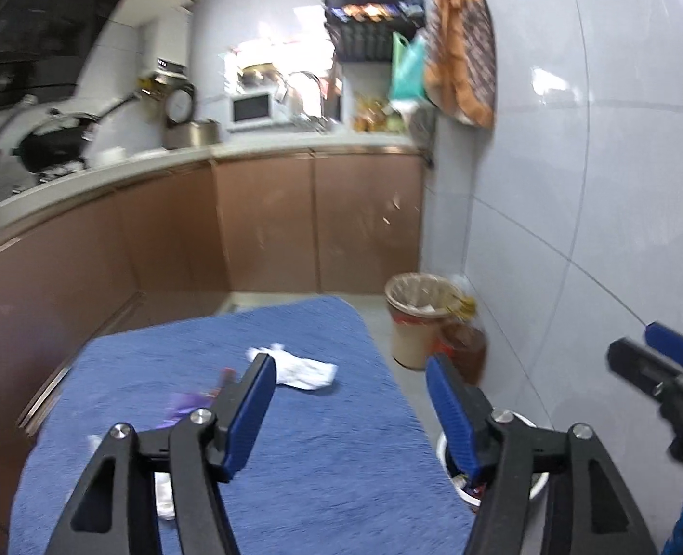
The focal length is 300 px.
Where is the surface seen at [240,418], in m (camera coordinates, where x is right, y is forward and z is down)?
(-0.029, 0.074, 0.040)

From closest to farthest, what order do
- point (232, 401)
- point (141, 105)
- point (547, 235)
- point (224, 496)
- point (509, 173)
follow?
1. point (232, 401)
2. point (224, 496)
3. point (547, 235)
4. point (509, 173)
5. point (141, 105)

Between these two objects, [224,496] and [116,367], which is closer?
[224,496]

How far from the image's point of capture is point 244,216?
1244mm

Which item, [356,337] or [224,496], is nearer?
[224,496]

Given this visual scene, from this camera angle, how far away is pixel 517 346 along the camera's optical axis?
64.2cm

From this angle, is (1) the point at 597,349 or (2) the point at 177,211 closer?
(1) the point at 597,349

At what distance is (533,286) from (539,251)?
0.273 feet

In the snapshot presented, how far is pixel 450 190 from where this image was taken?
3.176 feet

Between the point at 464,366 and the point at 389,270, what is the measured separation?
60.3 centimetres

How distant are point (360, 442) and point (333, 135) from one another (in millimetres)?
1076

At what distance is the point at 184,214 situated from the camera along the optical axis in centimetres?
97.6

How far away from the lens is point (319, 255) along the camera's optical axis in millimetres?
1307

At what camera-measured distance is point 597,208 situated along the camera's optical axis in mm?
342

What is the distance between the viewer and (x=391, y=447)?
29.6 centimetres

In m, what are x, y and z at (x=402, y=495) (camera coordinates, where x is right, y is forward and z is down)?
(0.060, 0.238, 0.224)

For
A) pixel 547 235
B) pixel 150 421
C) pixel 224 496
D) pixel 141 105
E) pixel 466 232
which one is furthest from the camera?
pixel 141 105

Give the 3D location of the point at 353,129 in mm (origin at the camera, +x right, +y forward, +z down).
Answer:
(61, 1515, -829)

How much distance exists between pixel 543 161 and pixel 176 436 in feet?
2.340

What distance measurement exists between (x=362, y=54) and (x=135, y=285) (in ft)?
4.859

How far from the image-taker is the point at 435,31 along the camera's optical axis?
644 mm

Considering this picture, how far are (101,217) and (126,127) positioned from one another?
3.190ft

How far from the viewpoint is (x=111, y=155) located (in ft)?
2.897
